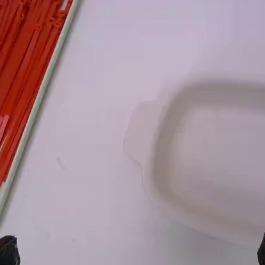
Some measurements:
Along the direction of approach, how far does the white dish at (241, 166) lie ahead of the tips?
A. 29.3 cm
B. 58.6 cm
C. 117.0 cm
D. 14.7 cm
D.
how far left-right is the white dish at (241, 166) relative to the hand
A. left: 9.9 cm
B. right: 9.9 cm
B.
